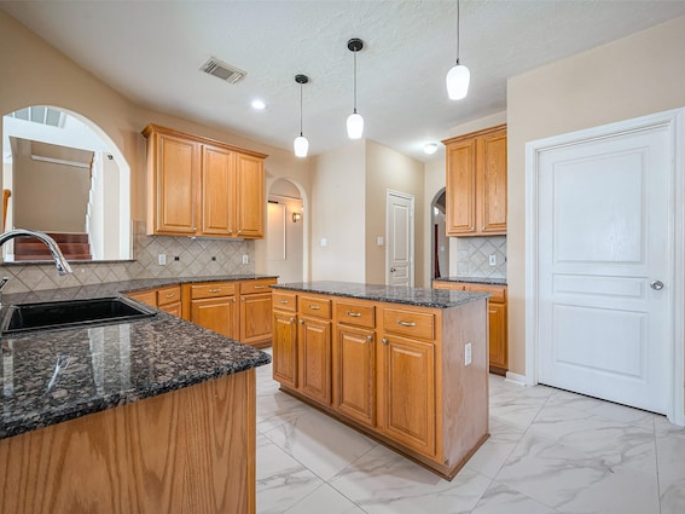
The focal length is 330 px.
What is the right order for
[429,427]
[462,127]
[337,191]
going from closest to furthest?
[429,427]
[462,127]
[337,191]

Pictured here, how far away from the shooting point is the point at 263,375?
3219mm

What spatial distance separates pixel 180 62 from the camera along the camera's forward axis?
9.03ft

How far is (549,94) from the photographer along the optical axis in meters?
2.77

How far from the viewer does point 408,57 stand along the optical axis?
8.75 feet

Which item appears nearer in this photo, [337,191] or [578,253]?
[578,253]

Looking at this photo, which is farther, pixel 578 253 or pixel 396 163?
pixel 396 163

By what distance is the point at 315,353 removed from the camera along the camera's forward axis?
7.83 feet

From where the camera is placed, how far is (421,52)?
2.60m

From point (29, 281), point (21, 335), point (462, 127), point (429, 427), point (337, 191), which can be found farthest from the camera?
point (337, 191)

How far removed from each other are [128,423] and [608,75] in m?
3.51

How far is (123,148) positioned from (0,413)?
3492 millimetres

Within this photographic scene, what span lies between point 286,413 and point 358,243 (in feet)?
8.61

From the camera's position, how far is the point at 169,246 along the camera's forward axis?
3805mm

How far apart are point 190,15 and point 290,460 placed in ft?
9.59

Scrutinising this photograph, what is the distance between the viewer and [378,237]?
15.6 ft

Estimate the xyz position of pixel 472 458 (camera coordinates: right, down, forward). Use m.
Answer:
(0.75, 1.16, 1.88)

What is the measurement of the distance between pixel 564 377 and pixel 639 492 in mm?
1236

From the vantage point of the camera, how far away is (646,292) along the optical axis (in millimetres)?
2393

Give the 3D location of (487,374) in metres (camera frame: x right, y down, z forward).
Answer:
(0.92, 0.74, 2.08)

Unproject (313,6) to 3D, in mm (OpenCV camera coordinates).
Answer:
(-190, -1641, 2148)

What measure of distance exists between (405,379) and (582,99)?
8.49 feet
